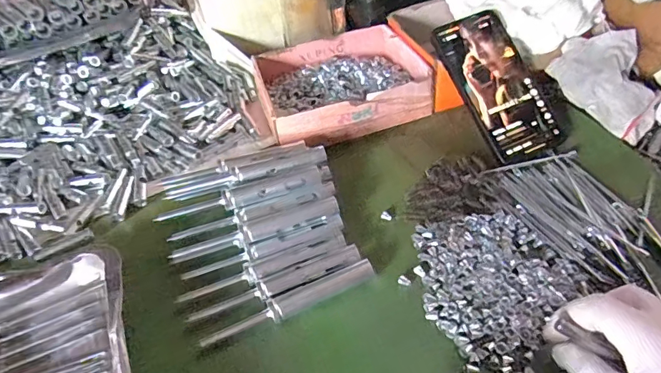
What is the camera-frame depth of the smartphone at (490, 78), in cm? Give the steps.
Edges: (460, 19), (537, 155)
Real size across the line of sight ~ 15.5 cm
Size in pixels = sqrt((537 - 460)**2 + (155 - 19)**2) = 156 px
Focal length ~ 450 px
Depth = focal length * real size / size in pixels = 450 * 15.5 / 156 = 44.7 cm
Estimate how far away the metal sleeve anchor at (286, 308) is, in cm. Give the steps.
Edges: (200, 346), (371, 266)
Real size across the line of sight ~ 14.8 cm
Size in pixels = sqrt((371 - 200)**2 + (346 - 266)**2) = 189 px
Depth = focal length * real size / size in pixels = 450 * 14.8 / 189 = 35.2 cm
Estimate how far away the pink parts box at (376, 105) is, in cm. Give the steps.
Edges: (262, 111), (431, 67)
Real size across the line of sight ~ 19.4 cm
Size in pixels = sqrt((431 - 262)**2 + (111 - 67)**2) = 175 px
Depth = focal length * real size / size in pixels = 450 * 19.4 / 175 = 49.9 cm
